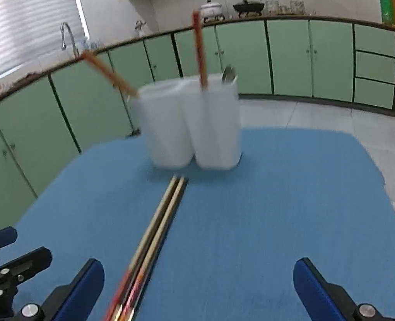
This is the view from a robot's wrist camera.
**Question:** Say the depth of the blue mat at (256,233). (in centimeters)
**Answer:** 23.2cm

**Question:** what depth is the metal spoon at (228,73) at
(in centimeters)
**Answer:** 30.9cm

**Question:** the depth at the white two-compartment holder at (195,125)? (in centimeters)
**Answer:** 31.6cm

